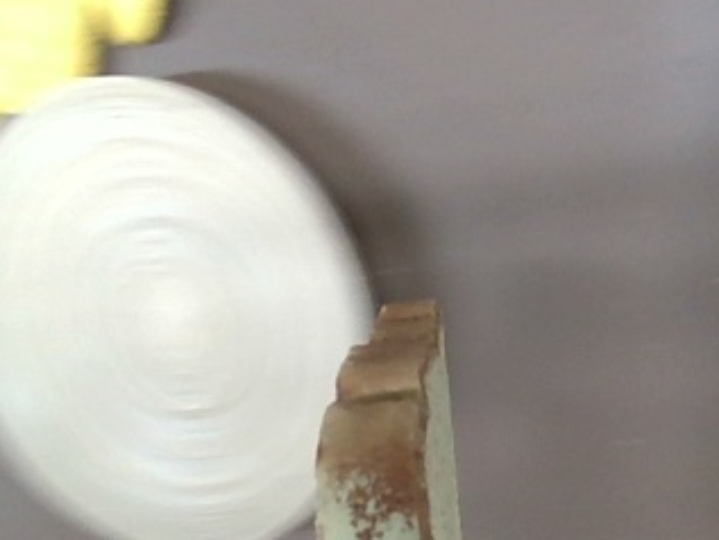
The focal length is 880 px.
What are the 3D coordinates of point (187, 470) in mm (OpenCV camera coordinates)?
(-113, 134, 589)

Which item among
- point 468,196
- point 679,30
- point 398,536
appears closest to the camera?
point 398,536

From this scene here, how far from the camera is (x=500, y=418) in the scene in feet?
1.669

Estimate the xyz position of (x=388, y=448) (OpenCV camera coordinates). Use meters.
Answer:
(0.005, 0.028, 0.136)

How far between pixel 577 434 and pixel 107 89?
1.094 ft

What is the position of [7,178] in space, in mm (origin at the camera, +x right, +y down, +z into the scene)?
(-217, -56, 573)

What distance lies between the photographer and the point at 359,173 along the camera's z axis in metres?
0.518

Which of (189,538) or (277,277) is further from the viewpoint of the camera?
(189,538)

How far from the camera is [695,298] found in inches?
17.57

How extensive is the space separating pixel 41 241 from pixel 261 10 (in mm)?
209

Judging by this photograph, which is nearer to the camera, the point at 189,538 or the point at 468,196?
the point at 468,196

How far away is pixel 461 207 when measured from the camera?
1.621ft

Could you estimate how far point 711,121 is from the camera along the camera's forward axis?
0.427 meters

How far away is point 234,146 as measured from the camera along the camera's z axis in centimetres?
51.2

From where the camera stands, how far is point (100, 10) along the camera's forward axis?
555mm

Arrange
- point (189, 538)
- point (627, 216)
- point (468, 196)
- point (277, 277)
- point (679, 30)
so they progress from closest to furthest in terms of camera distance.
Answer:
point (679, 30)
point (627, 216)
point (468, 196)
point (277, 277)
point (189, 538)

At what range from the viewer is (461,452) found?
0.524 metres

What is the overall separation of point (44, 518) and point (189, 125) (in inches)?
13.74

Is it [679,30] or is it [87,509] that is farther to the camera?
[87,509]

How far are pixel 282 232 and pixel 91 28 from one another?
0.177 m

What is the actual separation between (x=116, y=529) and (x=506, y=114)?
384 millimetres

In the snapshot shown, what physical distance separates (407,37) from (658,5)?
0.135 m

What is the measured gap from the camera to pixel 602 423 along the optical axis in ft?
1.582
